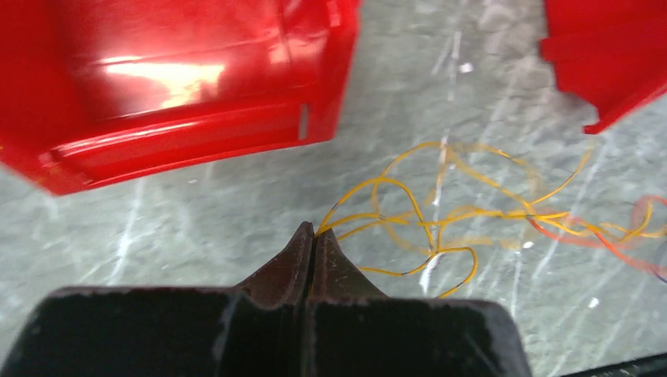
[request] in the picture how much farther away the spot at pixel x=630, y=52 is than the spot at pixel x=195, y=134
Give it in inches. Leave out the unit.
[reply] 1.4
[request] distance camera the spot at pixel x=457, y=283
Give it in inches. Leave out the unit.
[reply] 9.6
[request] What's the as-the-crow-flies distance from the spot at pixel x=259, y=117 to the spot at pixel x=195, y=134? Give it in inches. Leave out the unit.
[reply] 1.0
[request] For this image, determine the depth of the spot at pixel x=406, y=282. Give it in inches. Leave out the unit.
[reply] 9.1
